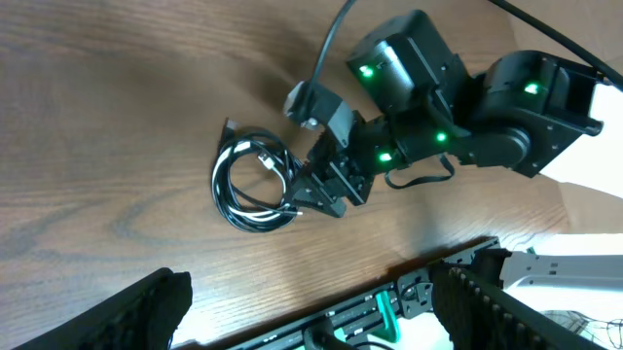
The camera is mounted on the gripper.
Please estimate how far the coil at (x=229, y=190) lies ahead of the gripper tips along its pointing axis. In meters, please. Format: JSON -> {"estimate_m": 0.30}
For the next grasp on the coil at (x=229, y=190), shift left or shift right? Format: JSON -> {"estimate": "left"}
